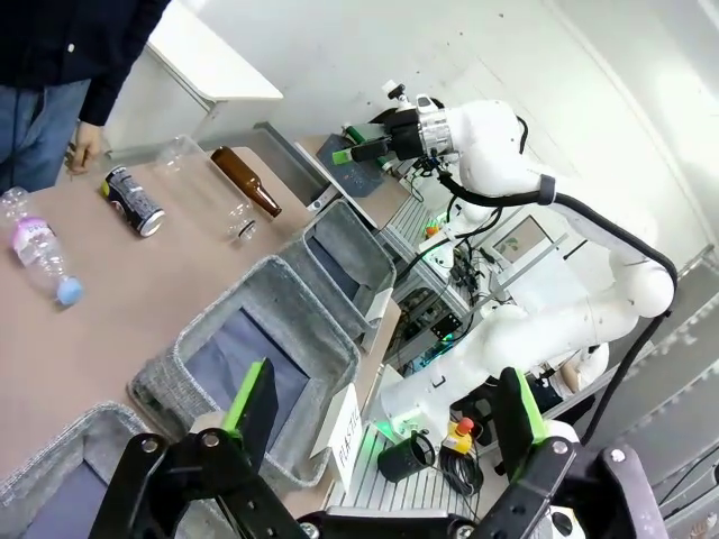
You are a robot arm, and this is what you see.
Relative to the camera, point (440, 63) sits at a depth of 295.6 cm.
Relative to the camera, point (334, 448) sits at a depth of 47.7 cm.
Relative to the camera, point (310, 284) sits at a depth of 70.5 cm.
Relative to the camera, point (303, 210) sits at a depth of 103.1 cm.
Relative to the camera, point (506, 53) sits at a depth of 279.6 cm.
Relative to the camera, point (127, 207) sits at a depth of 54.0 cm.
